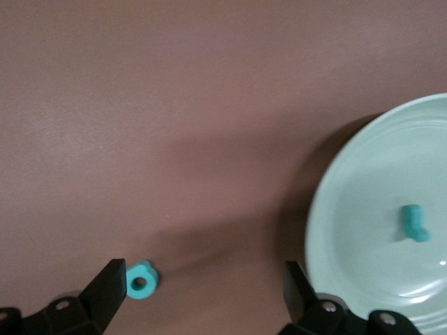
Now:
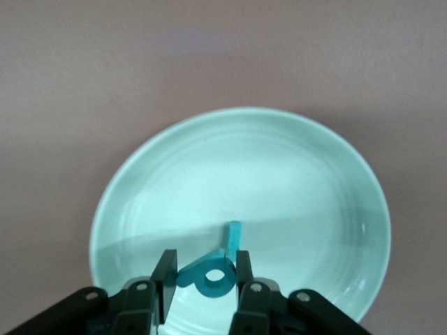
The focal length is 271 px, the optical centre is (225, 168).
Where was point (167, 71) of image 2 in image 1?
[335, 80]
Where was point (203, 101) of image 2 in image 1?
[368, 100]
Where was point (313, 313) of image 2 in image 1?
on the gripper
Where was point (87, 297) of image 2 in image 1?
on the gripper
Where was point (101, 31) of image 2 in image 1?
[277, 56]
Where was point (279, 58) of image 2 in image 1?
[427, 51]
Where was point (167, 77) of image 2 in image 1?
[335, 85]
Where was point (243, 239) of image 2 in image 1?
[419, 220]
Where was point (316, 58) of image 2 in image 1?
out of view
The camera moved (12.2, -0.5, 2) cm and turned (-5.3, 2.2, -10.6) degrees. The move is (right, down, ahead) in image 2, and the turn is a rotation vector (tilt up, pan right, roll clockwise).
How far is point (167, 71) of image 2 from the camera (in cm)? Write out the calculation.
Same point in image 1: (335, 80)
Lens distortion: small
With the camera's turn undone = (335, 80) rotated by (5.3, -2.2, 10.6) degrees = (343, 75)
Shift in x = 343 − 167 = 176 px
Pixels from centre = 343 − 225 = 118 px
Depth = (focal length × move right − pixels from centre × move ahead) / shift = (271 × 12.2 − 118 × 2) / 176 = (3306.2 − 236) / 176 = 3070.2 / 176 = 17.4 cm
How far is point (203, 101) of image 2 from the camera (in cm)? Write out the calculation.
Same point in image 1: (368, 100)
Lens distortion: small
With the camera's turn undone = (368, 100) rotated by (5.3, -2.2, 10.6) degrees = (370, 101)
Shift in x = 370 − 203 = 167 px
Pixels from centre = 370 − 225 = 145 px
Depth = (focal length × move right − pixels from centre × move ahead) / shift = (271 × 12.2 − 145 × 2) / 167 = (3306.2 − 290) / 167 = 3016.2 / 167 = 18.1 cm
